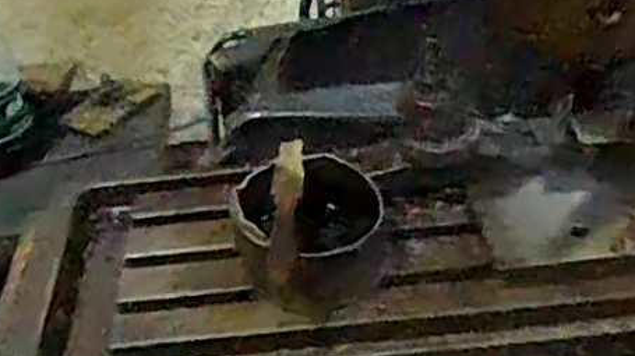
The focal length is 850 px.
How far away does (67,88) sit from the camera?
5.324 ft

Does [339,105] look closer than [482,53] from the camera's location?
No

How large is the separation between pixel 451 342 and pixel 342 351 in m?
0.073

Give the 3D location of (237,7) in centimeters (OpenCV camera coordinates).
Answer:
(-17.9, -38.1, 190.7)

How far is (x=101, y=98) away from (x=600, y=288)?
1252 mm

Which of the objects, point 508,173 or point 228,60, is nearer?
point 508,173

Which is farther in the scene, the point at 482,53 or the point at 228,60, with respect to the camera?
the point at 228,60

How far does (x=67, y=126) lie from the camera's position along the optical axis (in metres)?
1.620

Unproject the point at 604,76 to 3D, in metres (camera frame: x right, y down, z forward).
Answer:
(0.219, -0.077, 0.660)

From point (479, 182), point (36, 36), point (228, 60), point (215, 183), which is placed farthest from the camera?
point (36, 36)

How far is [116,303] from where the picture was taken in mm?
621

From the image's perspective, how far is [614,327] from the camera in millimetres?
558

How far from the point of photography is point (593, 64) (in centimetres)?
65.4

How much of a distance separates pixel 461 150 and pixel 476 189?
3.3 centimetres

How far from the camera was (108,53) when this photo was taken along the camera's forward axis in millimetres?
1979

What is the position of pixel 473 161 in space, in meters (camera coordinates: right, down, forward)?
(0.118, -0.012, 0.647)

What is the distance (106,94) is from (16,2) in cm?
45.0

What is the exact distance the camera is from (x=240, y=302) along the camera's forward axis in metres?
0.597

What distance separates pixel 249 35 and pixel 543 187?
0.405m

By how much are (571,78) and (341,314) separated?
258 millimetres

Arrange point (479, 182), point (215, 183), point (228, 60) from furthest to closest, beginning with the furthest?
1. point (228, 60)
2. point (215, 183)
3. point (479, 182)

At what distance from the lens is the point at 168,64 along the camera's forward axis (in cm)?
200.4

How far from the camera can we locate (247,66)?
0.902 m
